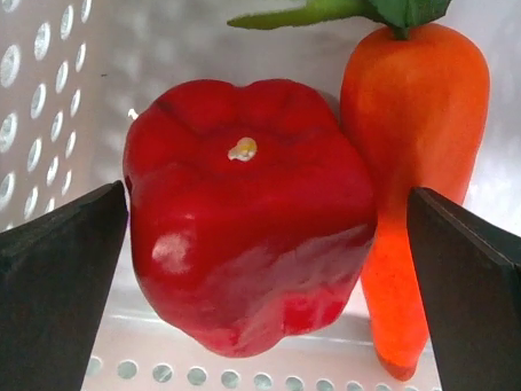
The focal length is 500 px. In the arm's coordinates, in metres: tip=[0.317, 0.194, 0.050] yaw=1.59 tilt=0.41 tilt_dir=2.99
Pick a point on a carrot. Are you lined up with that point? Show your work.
Carrot: at (416, 149)
Going straight down, the gripper lands at: (266, 196)
Offset right in the picture ≈ 0.044 m
Offset up in the picture ≈ 0.015 m
Picture right, in the arm's axes = (cos(yaw), sin(yaw)) = (cos(1.59), sin(1.59)) = (-0.019, 1.000)
Picture up, in the arm's axes = (-sin(yaw), cos(yaw)) = (-1.000, -0.019)
Move = offset right × picture right + offset up × picture up = 0.044 × (-0.019, 1.000) + 0.015 × (-1.000, -0.019) = (-0.016, 0.044) m
Goal = tip + move = (0.317, 0.194) + (-0.016, 0.044) = (0.301, 0.238) m
Length of the move = √((-0.016)² + 0.044²) = 0.047 m
Lined up (within 0.02 m)? 0.047 ≥ 0.02, so no
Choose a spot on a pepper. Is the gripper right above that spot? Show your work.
Pepper: at (250, 206)
Going straight down, the gripper lands at: (266, 196)
Offset right in the picture ≈ -0.004 m
Offset up in the picture ≈ 0.015 m (measured in the arm's xy plane; from this camera angle, the point appears below the landing spot)
Picture right, in the arm's axes = (cos(yaw), sin(yaw)) = (cos(1.59), sin(1.59)) = (-0.019, 1.000)
Picture up, in the arm's axes = (-sin(yaw), cos(yaw)) = (-1.000, -0.019)
Move = offset right × picture right + offset up × picture up = -0.004 × (-0.019, 1.000) + 0.015 × (-1.000, -0.019) = (-0.015, -0.004) m
Goal = tip + move = (0.317, 0.194) + (-0.015, -0.004) = (0.302, 0.190) m
Length of the move = √((-0.015)² + (-0.004)²) = 0.016 m
Lined up (within 0.02 m)? 0.016 < 0.02, so yes
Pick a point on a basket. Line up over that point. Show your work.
Basket: at (10, 33)
Going straight down, the gripper lands at: (266, 196)
Offset right in the picture ≈ -0.047 m
Offset up in the picture ≈ 0.059 m
Picture right, in the arm's axes = (cos(yaw), sin(yaw)) = (cos(1.59), sin(1.59)) = (-0.019, 1.000)
Picture up, in the arm's axes = (-sin(yaw), cos(yaw)) = (-1.000, -0.019)
Move = offset right × picture right + offset up × picture up = -0.047 × (-0.019, 1.000) + 0.059 × (-1.000, -0.019) = (-0.058, -0.048) m
Goal = tip + move = (0.317, 0.194) + (-0.058, -0.048) = (0.259, 0.146) m
Length of the move = √((-0.058)² + (-0.048)²) = 0.075 m
Lined up before the move (within 0.02 m)? 0.075 ≥ 0.02, so no
